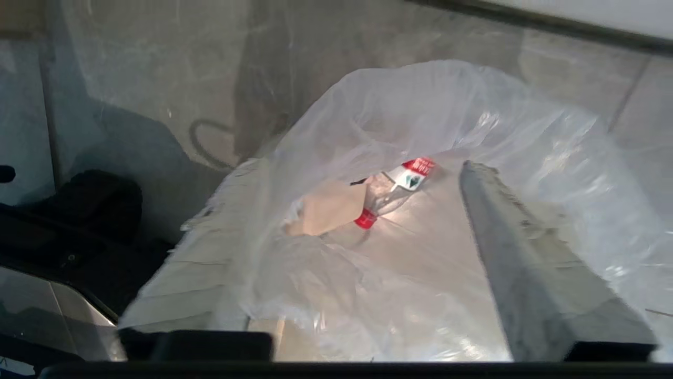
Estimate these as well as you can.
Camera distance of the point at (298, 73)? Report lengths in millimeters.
Its depth is about 476 mm.
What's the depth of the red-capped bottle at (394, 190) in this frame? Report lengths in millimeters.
Approximately 502 mm.
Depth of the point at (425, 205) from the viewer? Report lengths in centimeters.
51.7 cm or so.
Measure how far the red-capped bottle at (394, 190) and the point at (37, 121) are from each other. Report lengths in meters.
That's roughly 0.576 m.
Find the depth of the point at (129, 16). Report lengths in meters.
Roughly 0.469 m from the viewpoint.
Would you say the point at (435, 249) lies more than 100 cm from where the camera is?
No
